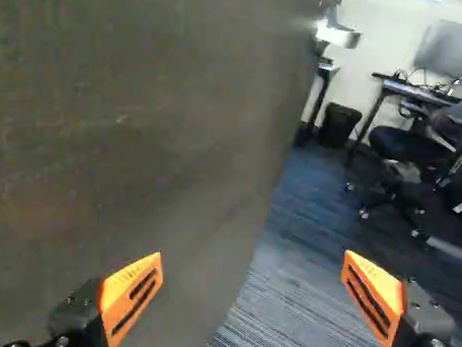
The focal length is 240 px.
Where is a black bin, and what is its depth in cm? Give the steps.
Pixel: (340, 120)
Opposite edges: (332, 147), (345, 107)
Apparent size = √((345 − 332)² + (147 − 107)²) = 42 px
Real size ≈ 42.4 cm
Distance from the camera = focal length × real size ÷ apparent size = 240 × 42.4 ÷ 42 = 242.3 cm
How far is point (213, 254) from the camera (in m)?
0.459
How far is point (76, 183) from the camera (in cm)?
14.2
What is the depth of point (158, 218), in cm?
23.9
